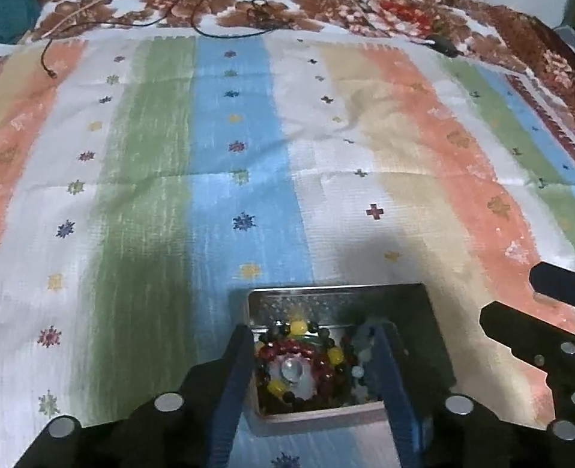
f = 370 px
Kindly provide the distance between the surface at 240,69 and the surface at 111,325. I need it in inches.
17.2 in
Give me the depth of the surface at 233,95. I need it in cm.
50.2 cm
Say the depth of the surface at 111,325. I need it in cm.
27.7 cm
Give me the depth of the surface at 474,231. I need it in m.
0.404 m
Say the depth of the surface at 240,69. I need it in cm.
54.6 cm
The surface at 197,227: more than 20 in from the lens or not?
no
